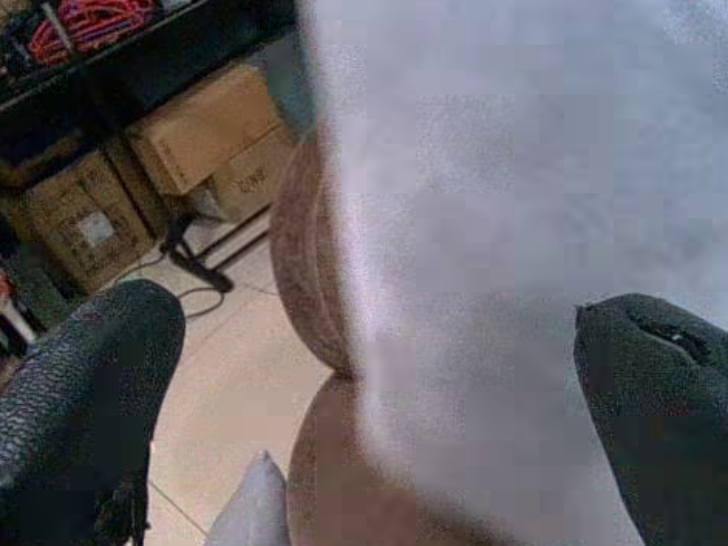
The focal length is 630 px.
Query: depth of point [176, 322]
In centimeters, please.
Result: 10.2cm
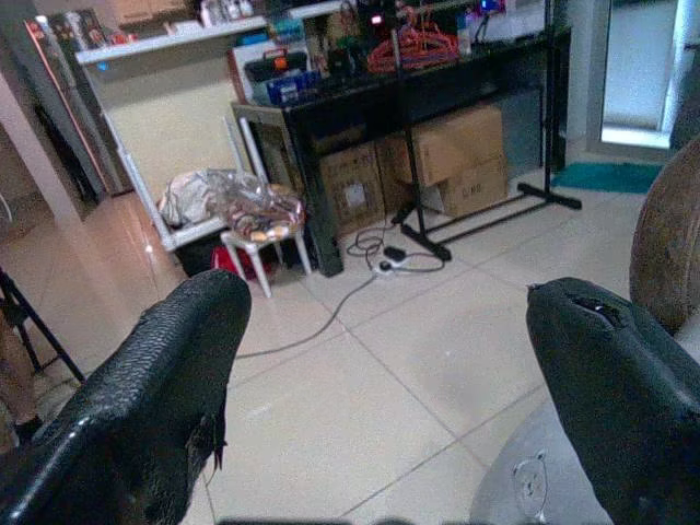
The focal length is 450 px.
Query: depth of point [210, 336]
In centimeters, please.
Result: 7.2cm
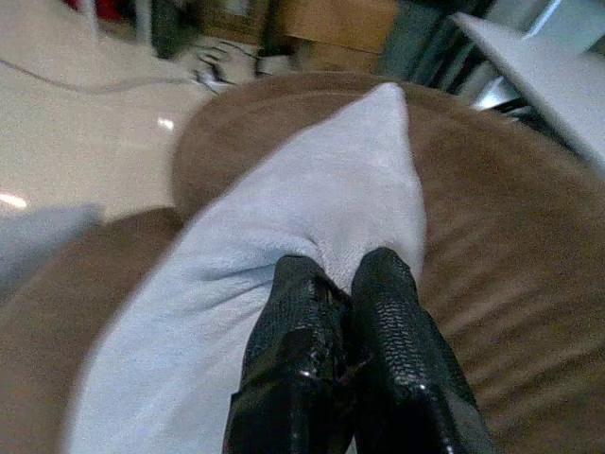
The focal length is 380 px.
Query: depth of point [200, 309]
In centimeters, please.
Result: 12.6cm
